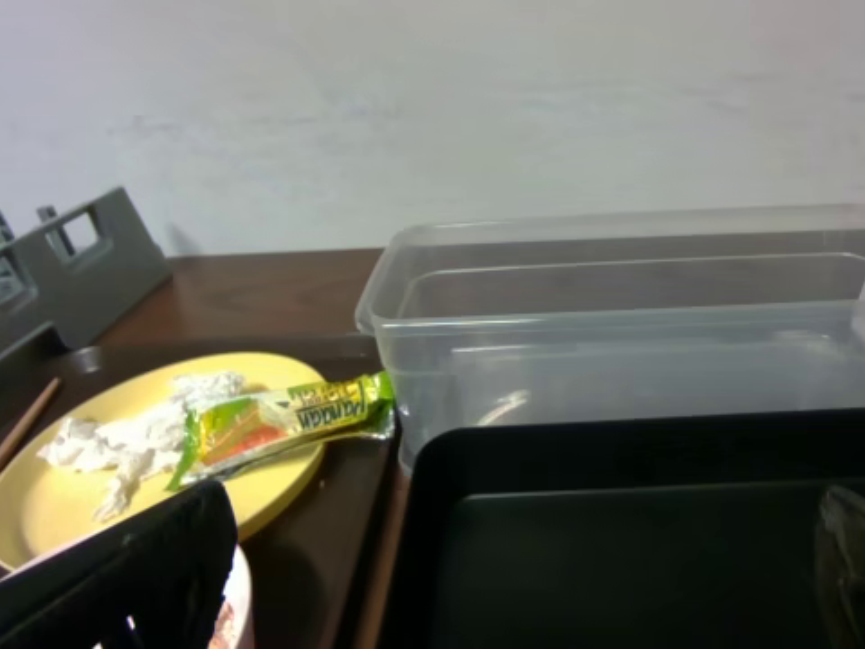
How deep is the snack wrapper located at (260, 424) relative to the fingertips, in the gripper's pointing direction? Around 20.8 cm.
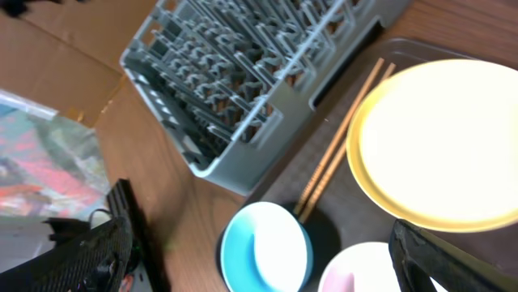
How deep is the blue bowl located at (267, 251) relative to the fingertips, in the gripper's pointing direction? Around 19.1 cm.
